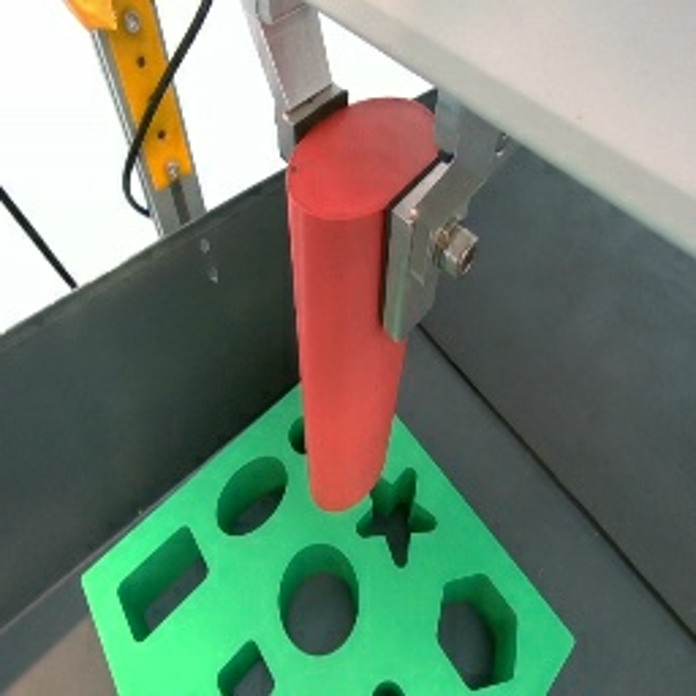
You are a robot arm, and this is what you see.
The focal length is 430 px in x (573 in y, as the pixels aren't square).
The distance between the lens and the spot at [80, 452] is 0.305 m.
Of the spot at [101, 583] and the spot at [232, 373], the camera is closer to the spot at [101, 583].
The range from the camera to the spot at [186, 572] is 0.326 m.
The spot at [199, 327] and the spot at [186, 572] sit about 0.143 m from each other.
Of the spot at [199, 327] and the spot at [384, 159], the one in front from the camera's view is the spot at [384, 159].
